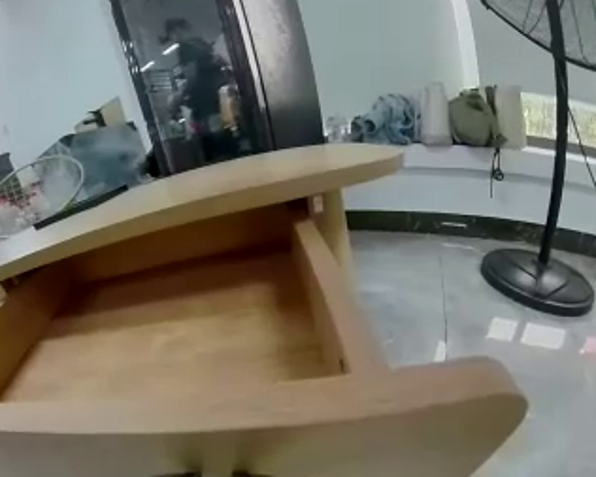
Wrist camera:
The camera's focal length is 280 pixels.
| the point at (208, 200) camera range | 21 centimeters |
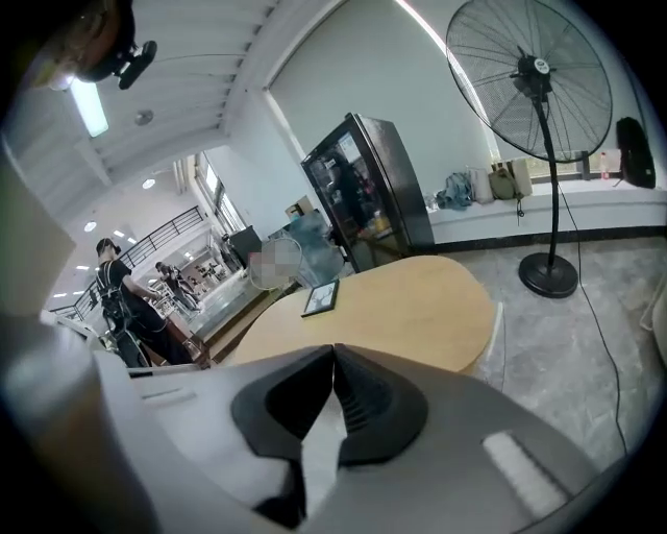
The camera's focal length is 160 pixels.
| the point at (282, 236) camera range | 163 centimeters |
